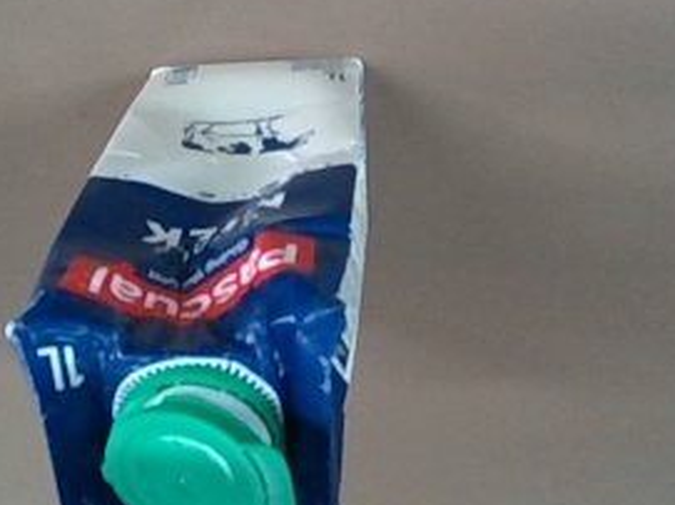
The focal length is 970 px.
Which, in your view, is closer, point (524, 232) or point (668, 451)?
point (524, 232)

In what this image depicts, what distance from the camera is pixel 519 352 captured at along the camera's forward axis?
0.385 meters

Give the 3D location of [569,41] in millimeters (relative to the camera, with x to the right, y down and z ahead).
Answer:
(81, -74, 332)

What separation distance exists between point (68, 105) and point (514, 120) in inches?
6.28

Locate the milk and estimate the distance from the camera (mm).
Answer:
(210, 404), 164 mm

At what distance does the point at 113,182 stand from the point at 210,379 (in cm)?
8.6

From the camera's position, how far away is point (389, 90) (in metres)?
0.340

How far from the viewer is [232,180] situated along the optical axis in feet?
0.826

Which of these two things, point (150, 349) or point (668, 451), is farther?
point (668, 451)

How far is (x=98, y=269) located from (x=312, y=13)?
16.5 cm

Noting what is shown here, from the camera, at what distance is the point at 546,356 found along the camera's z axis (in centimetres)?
38.7

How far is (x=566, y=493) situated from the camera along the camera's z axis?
416 mm

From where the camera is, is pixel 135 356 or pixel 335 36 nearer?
pixel 135 356

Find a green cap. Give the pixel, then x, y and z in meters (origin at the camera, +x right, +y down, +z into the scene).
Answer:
[200,456], at (-0.023, 0.034, 0.164)

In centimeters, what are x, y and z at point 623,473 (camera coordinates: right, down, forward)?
(12.2, 9.4, 41.1)

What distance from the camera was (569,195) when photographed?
357 mm

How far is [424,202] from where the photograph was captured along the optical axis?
0.358 meters

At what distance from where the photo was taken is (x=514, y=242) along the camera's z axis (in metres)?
0.365

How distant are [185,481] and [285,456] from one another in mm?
19
